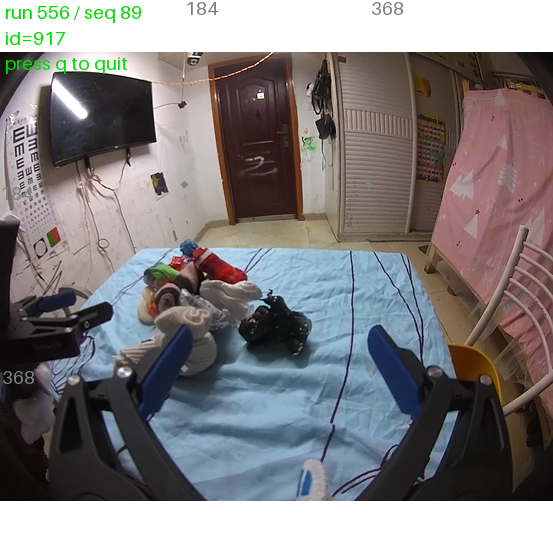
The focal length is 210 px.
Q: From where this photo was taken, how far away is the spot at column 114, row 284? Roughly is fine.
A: By my estimate, the spot at column 114, row 284 is 33 centimeters from the camera.
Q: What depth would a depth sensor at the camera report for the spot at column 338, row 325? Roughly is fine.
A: The camera is separated from the spot at column 338, row 325 by 23 centimeters.
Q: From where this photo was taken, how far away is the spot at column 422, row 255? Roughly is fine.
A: Relative to the camera, the spot at column 422, row 255 sits at a depth of 168 centimeters.
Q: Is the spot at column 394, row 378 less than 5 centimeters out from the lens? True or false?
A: false
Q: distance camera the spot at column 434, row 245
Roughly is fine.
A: Along the camera's viewing axis, the spot at column 434, row 245 is 131 centimeters out.
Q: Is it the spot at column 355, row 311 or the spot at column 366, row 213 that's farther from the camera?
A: In this photo, of the spot at column 355, row 311 and the spot at column 366, row 213, the more distant one is the spot at column 366, row 213.
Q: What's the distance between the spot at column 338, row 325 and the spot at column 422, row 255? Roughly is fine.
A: A straight line from the spot at column 338, row 325 to the spot at column 422, row 255 would be 193 centimeters long.
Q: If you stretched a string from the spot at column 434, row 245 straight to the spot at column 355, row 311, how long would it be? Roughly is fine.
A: The actual distance between the spot at column 434, row 245 and the spot at column 355, row 311 is close to 154 centimeters.
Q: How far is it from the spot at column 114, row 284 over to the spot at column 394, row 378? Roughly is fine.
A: The straight-line distance between the spot at column 114, row 284 and the spot at column 394, row 378 is 46 centimeters.
